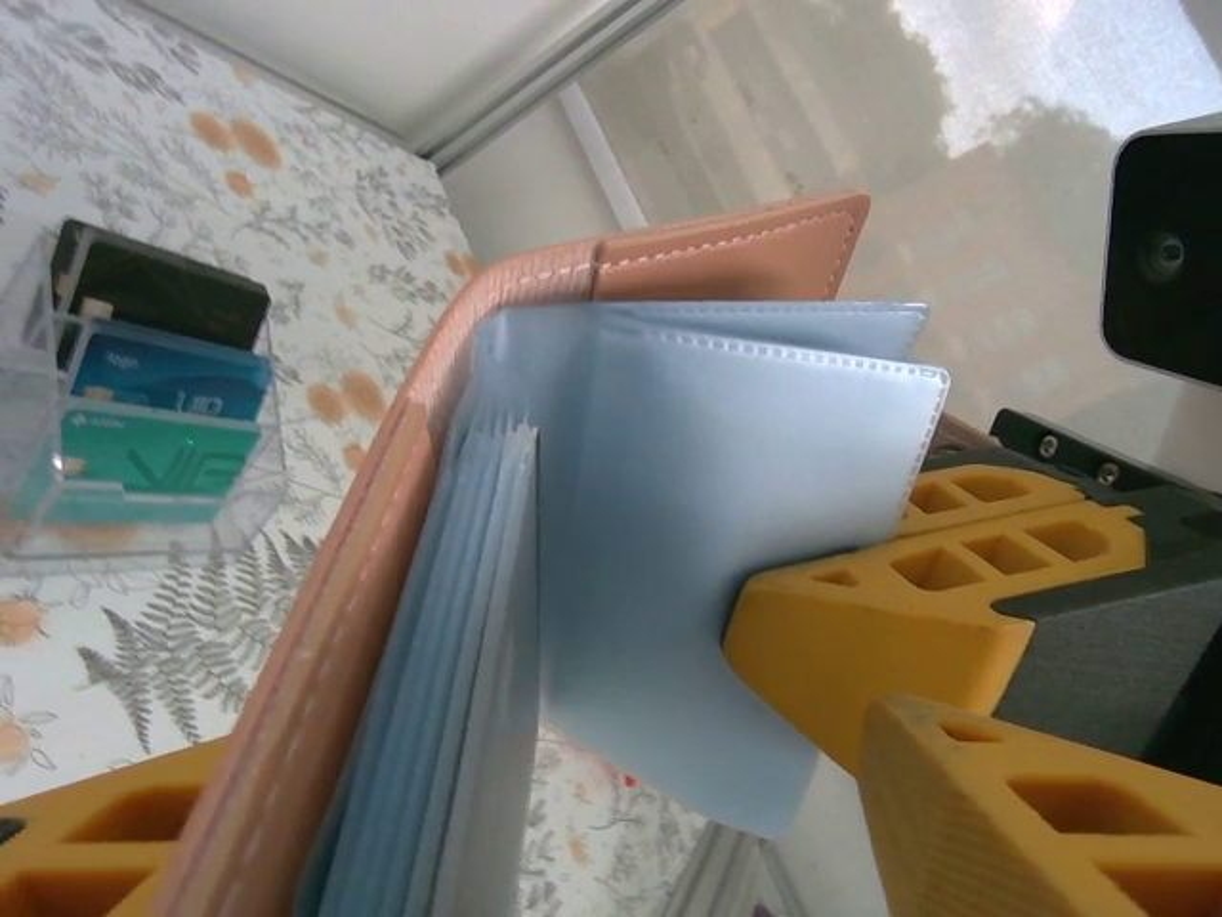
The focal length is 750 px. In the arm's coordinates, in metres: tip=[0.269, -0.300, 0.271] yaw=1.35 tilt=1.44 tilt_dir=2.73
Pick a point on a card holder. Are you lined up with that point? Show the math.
Card holder: pixel (631, 480)
Going straight down, the gripper lands: left of the picture
Offset right in the picture ≈ -0.014 m, ignoring height (the point only appears right of the landing spot because of the viewpoint)
Offset up in the picture ≈ 0.029 m
Picture right, in the arm's axes = (cos(yaw), sin(yaw)) = (cos(1.35), sin(1.35)) = (0.219, 0.976)
Picture up, in the arm's axes = (-sin(yaw), cos(yaw)) = (-0.976, 0.219)
Move = offset right × picture right + offset up × picture up = -0.014 × (0.219, 0.976) + 0.029 × (-0.976, 0.219) = (-0.031, -0.007) m
New position = tip + move = (0.269, -0.300) + (-0.031, -0.007) = (0.238, -0.307) m
Distance to move = √((-0.031)² + (-0.007)²) = 0.032 m
Lined up (within 0.02 m)? 0.032 ≥ 0.02, so no
